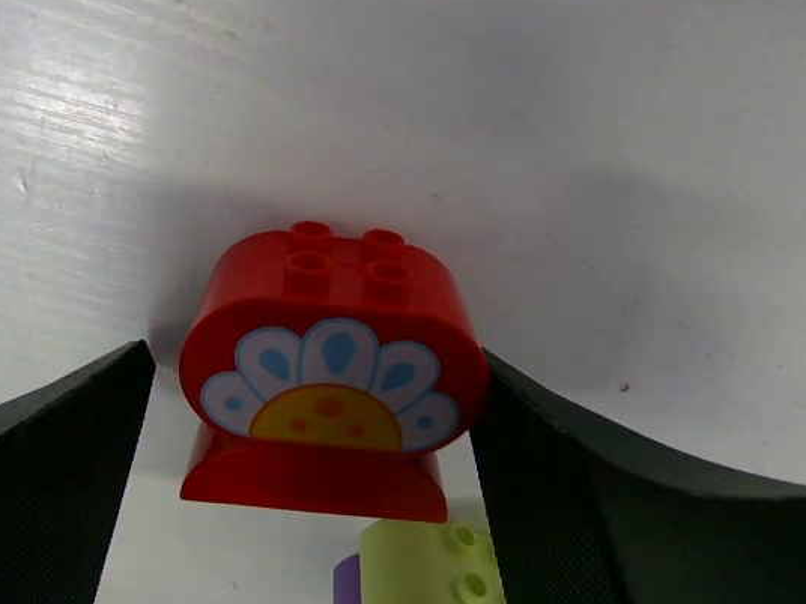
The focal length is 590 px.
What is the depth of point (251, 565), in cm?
19.5
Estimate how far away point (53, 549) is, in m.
0.099
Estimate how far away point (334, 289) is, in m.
0.112
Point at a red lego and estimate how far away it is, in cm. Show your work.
Position in the image: (334, 364)
Endpoints: (182, 354), (488, 383)
Apparent size = √((488 − 182)² + (383 − 354)²) = 307 px
Actual size ≈ 6.0 cm
Distance = focal length × actual size / apparent size = 590 × 6.0 / 307 = 11.5 cm
